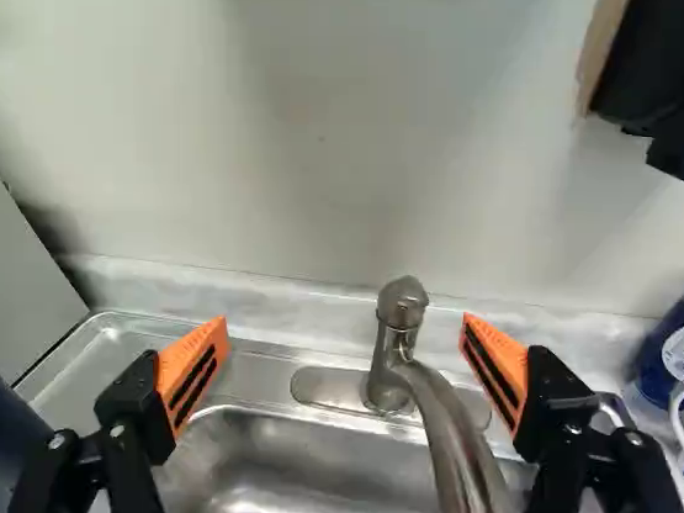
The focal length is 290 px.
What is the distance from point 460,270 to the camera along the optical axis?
386 millimetres

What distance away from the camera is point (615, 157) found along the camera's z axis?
27.9 centimetres

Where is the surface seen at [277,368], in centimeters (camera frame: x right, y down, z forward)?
(-9.4, 16.3, 43.2)

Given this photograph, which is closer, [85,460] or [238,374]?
[85,460]

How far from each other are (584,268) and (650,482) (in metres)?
0.341

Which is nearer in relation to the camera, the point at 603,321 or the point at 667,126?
the point at 667,126

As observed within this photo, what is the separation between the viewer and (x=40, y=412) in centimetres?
38.4

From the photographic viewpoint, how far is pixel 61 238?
47.6 centimetres

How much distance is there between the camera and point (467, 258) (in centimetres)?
37.3

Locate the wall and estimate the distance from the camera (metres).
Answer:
(332, 157), 0.326 metres

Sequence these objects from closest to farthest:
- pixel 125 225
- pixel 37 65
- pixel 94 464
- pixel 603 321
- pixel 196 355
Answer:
pixel 94 464
pixel 196 355
pixel 37 65
pixel 603 321
pixel 125 225

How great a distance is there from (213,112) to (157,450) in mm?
316

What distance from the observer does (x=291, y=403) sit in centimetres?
39.0

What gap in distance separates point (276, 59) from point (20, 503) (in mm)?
329

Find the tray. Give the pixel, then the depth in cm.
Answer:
(120,348), 48.6 cm

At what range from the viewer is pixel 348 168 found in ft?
1.083

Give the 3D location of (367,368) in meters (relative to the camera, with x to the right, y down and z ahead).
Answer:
(0.037, 0.160, 0.424)

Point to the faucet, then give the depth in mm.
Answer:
(434, 408), 190 mm

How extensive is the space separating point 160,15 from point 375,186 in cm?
26.5

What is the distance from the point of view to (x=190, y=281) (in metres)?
0.453
